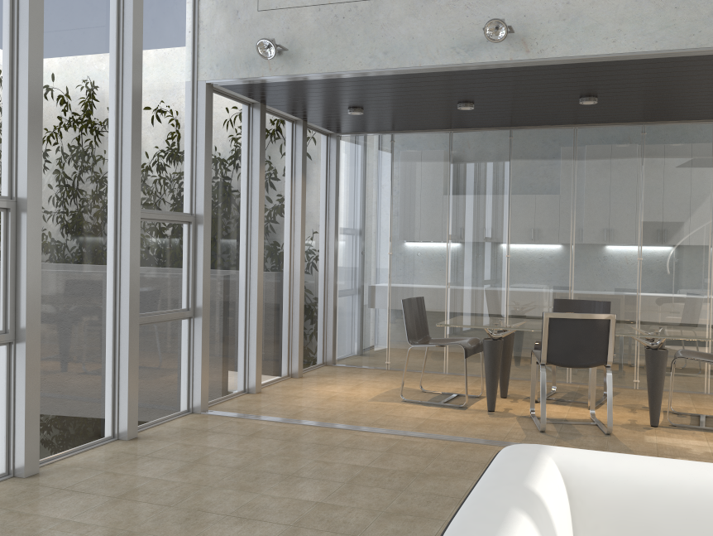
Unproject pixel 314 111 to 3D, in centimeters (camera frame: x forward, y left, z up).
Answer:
(714, 40, 152)

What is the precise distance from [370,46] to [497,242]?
3.11 metres

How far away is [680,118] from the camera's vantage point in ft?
23.1

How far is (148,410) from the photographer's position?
219 inches

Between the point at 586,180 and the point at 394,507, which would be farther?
the point at 586,180

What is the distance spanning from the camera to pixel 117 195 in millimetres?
5154

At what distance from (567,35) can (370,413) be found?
3302mm

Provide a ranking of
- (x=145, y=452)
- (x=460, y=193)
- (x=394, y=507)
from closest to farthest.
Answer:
(x=394, y=507), (x=145, y=452), (x=460, y=193)

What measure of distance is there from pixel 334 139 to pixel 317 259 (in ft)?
4.64

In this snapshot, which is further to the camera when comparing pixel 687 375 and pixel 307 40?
pixel 687 375

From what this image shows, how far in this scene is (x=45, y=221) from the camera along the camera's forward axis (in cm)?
456

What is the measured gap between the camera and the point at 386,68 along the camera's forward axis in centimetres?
540

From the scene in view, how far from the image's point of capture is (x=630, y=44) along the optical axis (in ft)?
15.7

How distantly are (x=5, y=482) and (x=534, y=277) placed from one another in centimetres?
535

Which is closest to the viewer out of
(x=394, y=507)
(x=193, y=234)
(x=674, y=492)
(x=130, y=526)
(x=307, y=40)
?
(x=674, y=492)

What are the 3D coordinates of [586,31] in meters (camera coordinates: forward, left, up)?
(4.89, -1.55, 1.59)

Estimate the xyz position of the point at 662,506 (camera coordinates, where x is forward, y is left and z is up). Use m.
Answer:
(2.18, -0.92, -0.72)

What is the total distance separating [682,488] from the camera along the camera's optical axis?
2186mm

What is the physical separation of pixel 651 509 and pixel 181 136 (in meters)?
4.67

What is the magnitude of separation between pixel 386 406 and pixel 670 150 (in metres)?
3.82

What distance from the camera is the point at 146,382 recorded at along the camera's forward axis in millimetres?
5540

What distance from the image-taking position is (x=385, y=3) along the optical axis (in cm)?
539
